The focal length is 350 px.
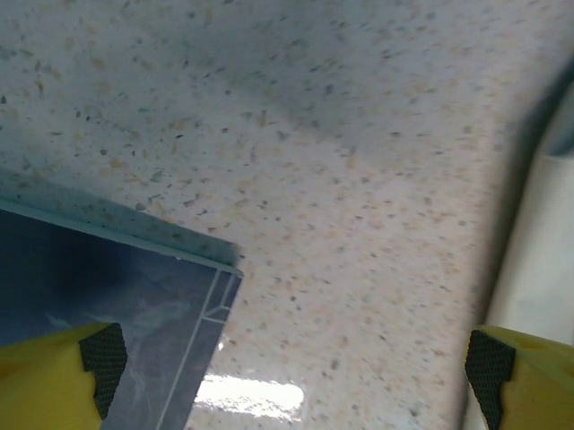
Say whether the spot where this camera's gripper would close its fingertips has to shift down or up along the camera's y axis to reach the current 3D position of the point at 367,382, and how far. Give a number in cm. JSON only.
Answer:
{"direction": "down", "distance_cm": 4.8}

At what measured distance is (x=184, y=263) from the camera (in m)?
0.117

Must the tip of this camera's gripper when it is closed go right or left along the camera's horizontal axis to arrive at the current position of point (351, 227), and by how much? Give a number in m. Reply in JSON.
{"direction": "right", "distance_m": 0.026}

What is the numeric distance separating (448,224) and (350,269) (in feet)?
0.183

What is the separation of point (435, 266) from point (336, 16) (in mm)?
120

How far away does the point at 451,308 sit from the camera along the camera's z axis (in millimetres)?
179

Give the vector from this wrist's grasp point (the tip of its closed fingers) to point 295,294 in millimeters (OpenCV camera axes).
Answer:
(2, -1, 53)

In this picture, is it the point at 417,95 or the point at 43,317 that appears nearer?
the point at 43,317

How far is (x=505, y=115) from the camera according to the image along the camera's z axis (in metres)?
0.166

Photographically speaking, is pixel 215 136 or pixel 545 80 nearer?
pixel 215 136

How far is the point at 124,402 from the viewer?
11.9 cm

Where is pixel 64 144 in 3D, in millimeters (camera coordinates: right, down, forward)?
(-69, -22, 107)

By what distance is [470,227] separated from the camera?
173 mm

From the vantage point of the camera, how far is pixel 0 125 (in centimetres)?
10.1

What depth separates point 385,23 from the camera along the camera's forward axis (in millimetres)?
136

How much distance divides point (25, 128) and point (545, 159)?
199mm

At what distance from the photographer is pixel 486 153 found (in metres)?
0.167

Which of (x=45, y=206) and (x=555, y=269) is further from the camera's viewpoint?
(x=555, y=269)

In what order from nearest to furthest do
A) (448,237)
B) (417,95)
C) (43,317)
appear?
1. (43,317)
2. (417,95)
3. (448,237)

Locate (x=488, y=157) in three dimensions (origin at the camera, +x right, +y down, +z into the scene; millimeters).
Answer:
(98, -28, 168)

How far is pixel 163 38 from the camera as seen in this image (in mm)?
111

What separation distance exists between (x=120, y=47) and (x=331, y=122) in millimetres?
77

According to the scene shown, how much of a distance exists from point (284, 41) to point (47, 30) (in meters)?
0.073

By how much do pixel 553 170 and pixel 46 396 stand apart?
19.0 cm

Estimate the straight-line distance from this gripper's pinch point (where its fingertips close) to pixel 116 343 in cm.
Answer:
4.6

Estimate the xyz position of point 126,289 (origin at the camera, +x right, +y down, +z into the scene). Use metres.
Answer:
(-0.052, 0.024, 0.112)

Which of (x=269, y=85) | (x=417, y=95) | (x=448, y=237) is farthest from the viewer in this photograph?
(x=448, y=237)
